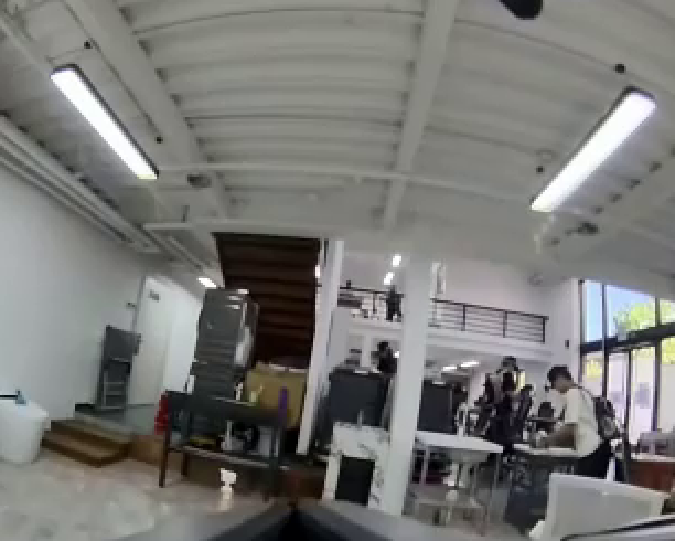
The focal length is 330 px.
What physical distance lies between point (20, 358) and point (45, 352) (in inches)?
12.69

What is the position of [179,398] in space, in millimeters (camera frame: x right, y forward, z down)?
(-1322, 2424, 1050)

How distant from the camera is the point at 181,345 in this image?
487.8 cm

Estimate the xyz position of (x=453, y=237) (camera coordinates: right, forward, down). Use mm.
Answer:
(1165, 3367, -351)

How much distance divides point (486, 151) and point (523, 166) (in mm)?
340

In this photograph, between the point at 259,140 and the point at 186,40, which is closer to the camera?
the point at 186,40

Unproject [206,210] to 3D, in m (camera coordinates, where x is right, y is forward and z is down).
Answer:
(-1.451, 3.582, -0.711)

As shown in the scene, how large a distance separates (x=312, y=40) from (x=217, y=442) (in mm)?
3172

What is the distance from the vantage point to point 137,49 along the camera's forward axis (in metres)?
1.664

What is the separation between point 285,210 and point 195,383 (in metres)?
1.984

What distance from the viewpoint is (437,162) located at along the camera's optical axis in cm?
258.2

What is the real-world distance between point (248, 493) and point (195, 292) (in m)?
3.483

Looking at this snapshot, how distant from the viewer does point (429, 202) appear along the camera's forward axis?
3123 millimetres

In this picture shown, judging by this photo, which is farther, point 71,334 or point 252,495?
point 71,334

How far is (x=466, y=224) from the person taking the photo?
3379 millimetres

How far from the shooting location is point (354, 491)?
85.92 inches

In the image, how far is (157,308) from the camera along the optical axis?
4794 mm

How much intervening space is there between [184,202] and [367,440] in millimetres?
3067

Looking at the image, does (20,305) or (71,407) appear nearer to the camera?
(20,305)

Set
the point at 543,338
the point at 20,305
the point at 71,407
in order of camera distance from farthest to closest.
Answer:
the point at 543,338, the point at 71,407, the point at 20,305

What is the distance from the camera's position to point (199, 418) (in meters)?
2.826

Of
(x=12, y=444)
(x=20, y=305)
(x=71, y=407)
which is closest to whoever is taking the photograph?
(x=12, y=444)

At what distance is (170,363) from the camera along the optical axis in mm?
4850
